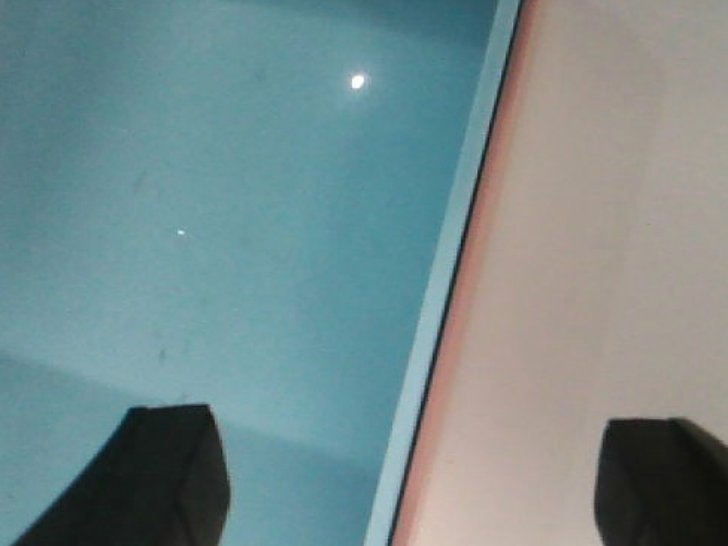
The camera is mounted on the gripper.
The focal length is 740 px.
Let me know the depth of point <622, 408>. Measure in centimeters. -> 27.5 cm.
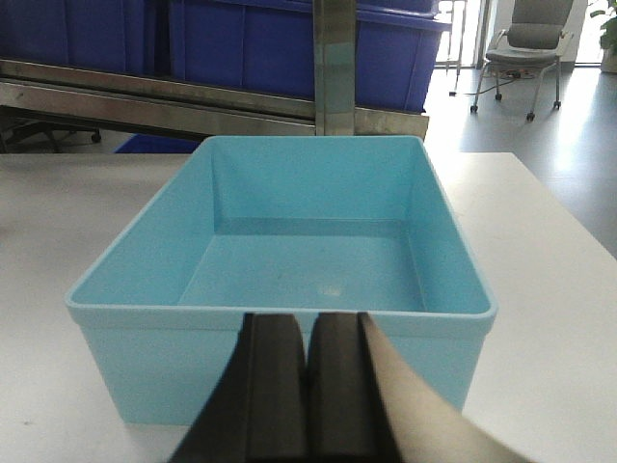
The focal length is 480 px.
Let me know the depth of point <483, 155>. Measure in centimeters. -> 76.3 cm.
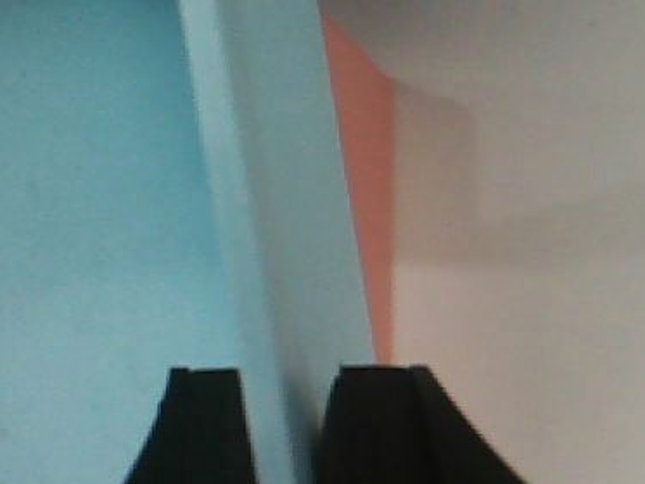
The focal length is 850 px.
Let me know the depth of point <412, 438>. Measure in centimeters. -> 9.3 cm.
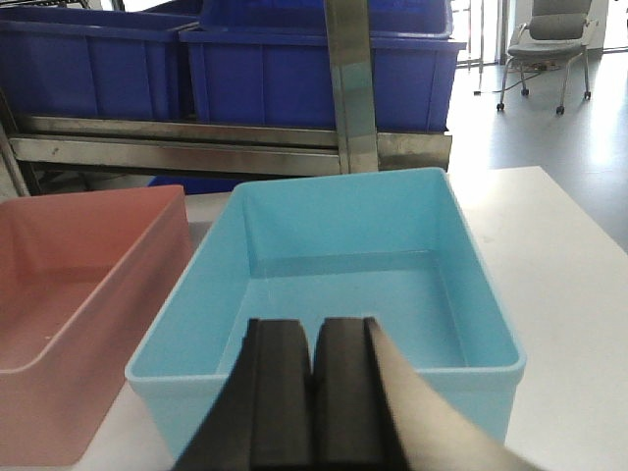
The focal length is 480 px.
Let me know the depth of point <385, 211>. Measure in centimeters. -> 56.6 cm.
